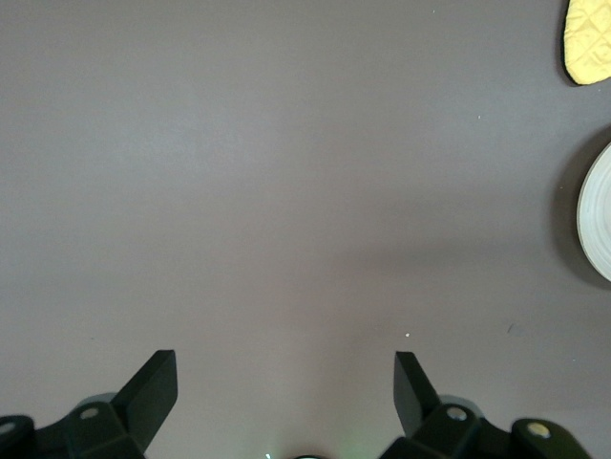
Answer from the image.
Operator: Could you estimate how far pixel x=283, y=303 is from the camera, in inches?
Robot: Depth: 26.2 in.
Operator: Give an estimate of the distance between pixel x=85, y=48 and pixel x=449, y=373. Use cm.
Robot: They're about 84.2 cm apart.
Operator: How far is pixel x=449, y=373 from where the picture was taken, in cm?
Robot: Its depth is about 68.9 cm.
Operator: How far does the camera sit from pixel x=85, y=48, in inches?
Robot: Looks like 23.2 in.
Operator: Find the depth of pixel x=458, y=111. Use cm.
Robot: The camera is 60.3 cm from pixel x=458, y=111.
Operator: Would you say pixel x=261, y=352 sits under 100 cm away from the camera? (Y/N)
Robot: Y.
